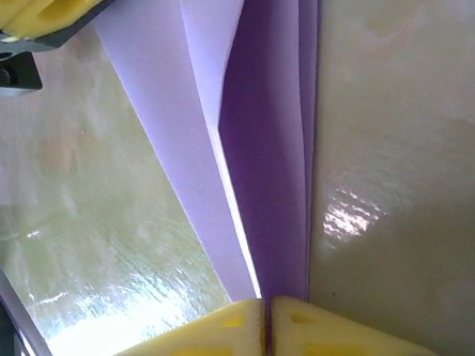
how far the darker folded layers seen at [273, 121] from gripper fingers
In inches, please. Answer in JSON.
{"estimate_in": 1.7}
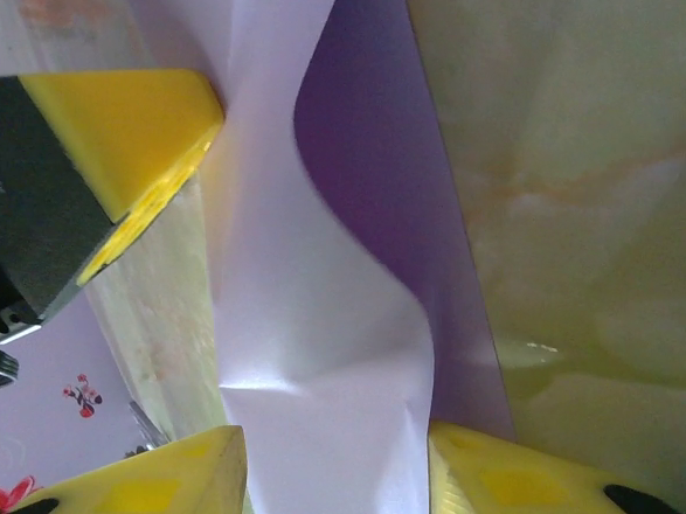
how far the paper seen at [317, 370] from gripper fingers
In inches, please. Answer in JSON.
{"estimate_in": 1.2}
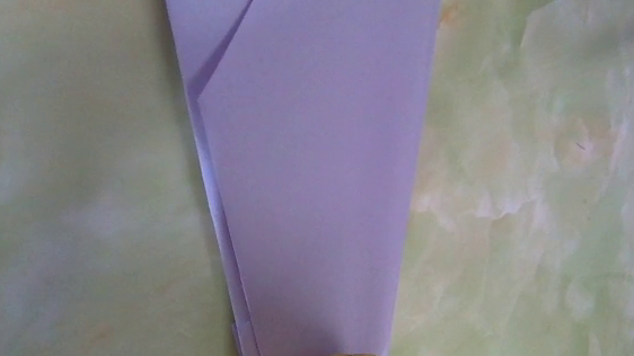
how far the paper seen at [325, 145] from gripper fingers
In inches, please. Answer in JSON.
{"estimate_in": 1.8}
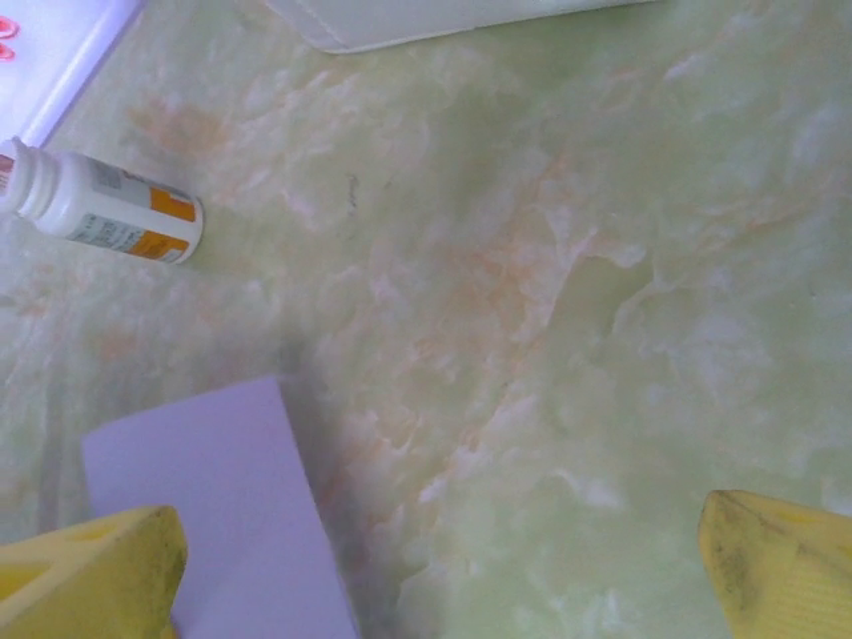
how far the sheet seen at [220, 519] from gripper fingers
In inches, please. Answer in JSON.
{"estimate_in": 6.2}
